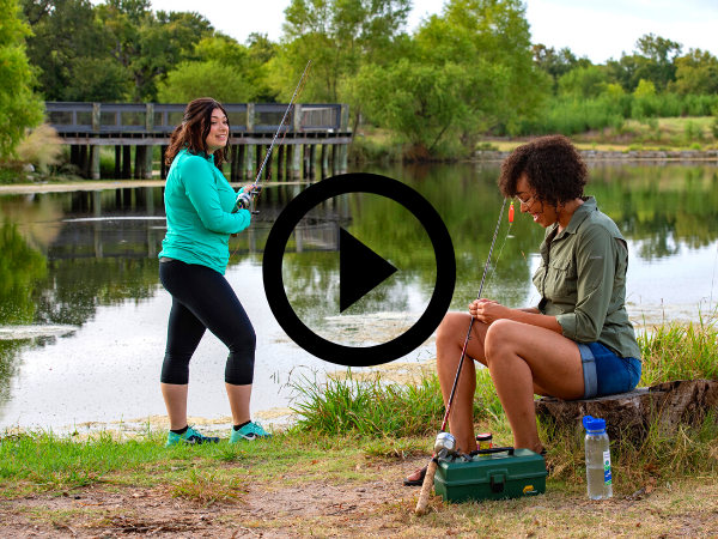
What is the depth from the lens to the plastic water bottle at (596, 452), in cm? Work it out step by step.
Opposite edges: (594, 417), (599, 499)
Physical size parallel to the image plane ≈ 29.4 cm
Size in the image = sqrt((599 - 594)^2 + (499 - 417)^2) = 82 px
Focal length ≈ 850 px
Depth = focal length * physical size / size in the image = 850 * 29.4 / 82 = 304.8 cm
